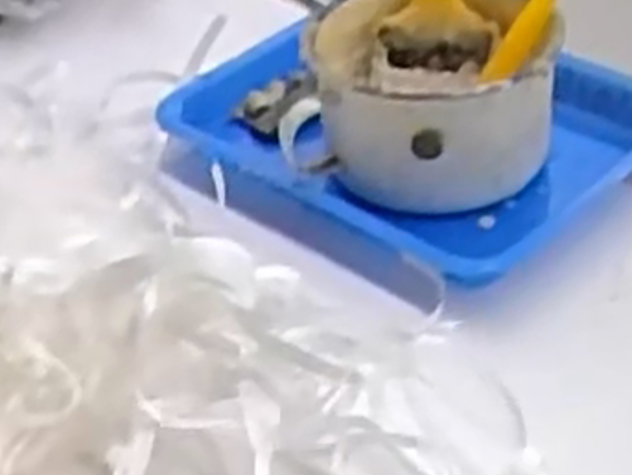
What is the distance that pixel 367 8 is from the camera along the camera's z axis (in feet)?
2.77

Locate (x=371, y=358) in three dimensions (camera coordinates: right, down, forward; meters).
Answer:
(0.025, 0.055, 0.617)

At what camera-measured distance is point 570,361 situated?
72.6 centimetres

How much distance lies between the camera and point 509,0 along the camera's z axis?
0.82 metres

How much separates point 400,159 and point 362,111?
35 mm

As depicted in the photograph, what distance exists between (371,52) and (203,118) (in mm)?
125

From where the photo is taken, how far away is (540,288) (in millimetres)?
734

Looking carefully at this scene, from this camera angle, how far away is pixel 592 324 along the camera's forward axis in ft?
2.37

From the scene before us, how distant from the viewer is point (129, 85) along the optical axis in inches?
36.96

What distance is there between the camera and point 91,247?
662mm

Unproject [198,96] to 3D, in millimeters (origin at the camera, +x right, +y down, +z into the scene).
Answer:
(-77, -92, 899)

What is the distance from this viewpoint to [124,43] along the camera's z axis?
0.99 metres

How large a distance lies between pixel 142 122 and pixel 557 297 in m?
0.33

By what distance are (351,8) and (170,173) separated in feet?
0.52

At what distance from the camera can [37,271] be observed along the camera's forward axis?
645mm

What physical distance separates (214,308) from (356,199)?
17.5cm

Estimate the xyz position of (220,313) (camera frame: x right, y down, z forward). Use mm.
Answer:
(-46, 37, 654)
